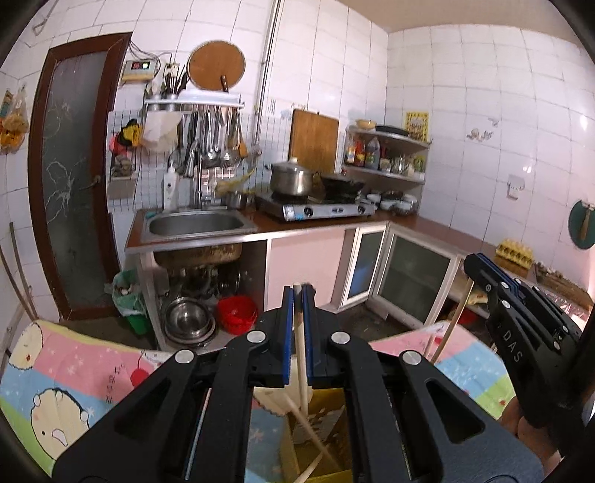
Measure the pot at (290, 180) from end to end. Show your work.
Physical size ≈ 22.8 cm
Edges: (271, 177), (312, 180)
Apparent size = √((312 − 271)² + (180 − 177)²) = 41 px
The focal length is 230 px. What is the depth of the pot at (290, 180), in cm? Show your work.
Distance = focal length × physical size ÷ apparent size = 230 × 22.8 ÷ 41 = 127.9 cm
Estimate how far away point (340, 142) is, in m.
1.786
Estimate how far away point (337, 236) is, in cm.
135.3
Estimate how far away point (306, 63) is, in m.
1.370
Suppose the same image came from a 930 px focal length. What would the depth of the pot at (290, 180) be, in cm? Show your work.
Distance = focal length × physical size ÷ apparent size = 930 × 22.8 ÷ 41 = 517.2 cm
